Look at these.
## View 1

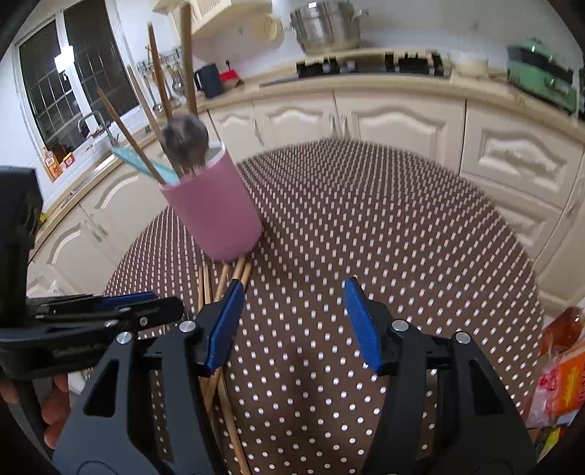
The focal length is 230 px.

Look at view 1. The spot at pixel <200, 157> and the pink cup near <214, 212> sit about 59 millimetres from each other.
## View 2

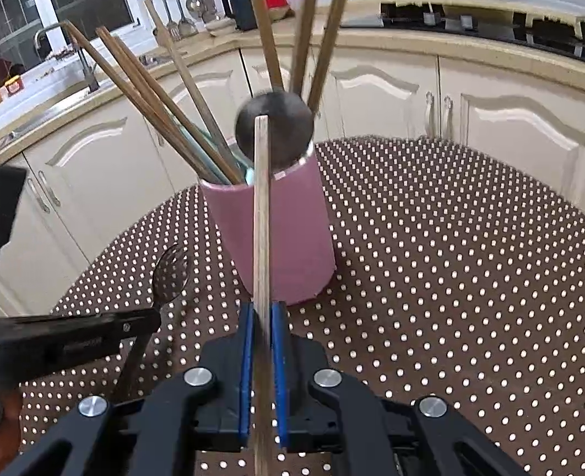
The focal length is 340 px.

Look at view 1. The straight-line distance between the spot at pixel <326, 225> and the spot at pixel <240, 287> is 156 millimetres.
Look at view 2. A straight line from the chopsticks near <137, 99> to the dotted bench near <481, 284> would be 273 millimetres long.
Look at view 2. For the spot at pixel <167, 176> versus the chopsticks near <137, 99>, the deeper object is the spot at pixel <167, 176>.
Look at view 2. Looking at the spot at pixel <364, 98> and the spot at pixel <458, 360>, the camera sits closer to the spot at pixel <458, 360>.
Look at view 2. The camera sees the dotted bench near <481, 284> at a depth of 230 millimetres.
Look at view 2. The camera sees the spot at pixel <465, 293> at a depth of 229 millimetres.
